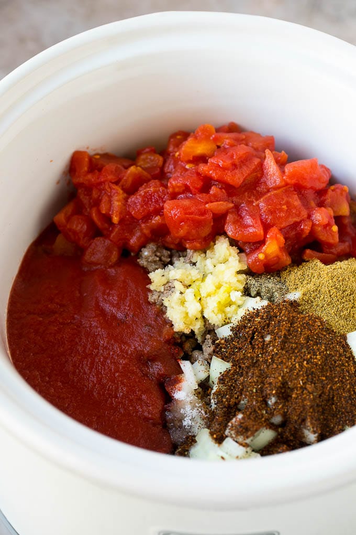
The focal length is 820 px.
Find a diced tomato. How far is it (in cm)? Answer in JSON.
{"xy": [235, 172], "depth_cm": 45.5}
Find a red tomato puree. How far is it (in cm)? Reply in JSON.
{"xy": [93, 344], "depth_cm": 42.9}
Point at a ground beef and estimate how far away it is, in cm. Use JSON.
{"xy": [154, 257], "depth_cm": 46.2}
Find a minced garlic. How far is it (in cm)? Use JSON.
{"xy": [202, 287], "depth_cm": 43.7}
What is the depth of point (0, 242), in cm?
44.9
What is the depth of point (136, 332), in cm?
43.5
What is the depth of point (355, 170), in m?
0.490
